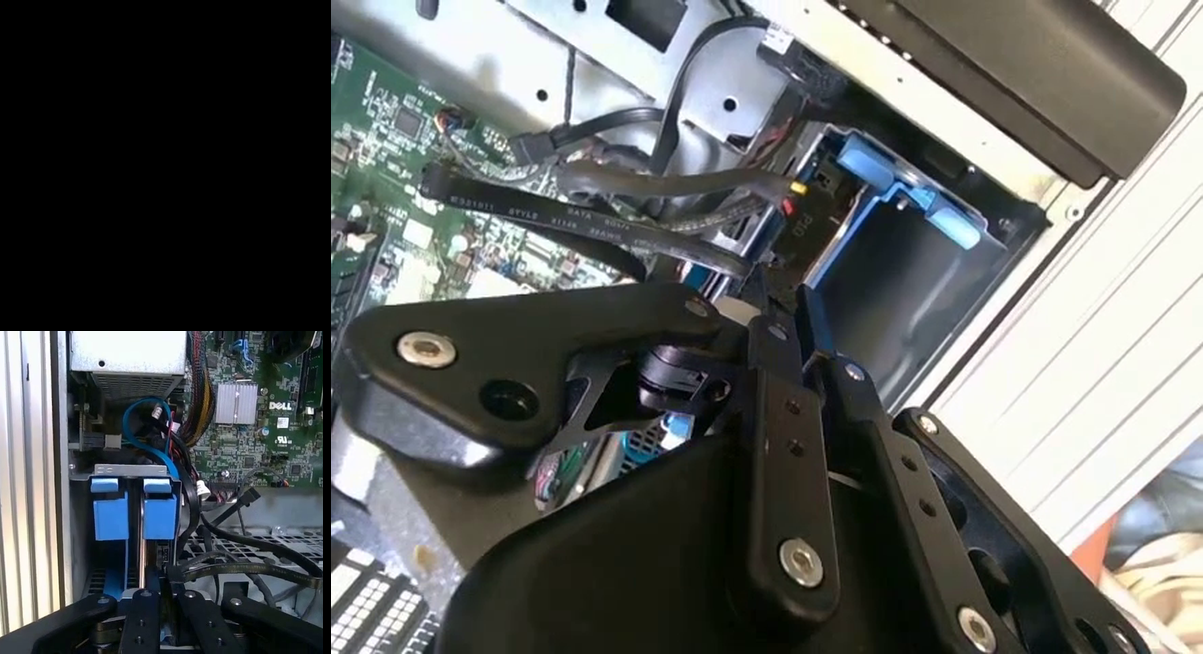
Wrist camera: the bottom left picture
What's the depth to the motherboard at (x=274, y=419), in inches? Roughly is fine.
around 12 inches
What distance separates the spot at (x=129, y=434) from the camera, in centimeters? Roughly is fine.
around 22 centimeters
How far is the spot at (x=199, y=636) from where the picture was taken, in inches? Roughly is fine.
around 3 inches
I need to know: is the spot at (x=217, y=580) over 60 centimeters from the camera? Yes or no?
no
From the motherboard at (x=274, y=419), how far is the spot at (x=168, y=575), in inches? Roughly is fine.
around 9 inches
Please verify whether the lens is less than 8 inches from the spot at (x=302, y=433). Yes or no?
no
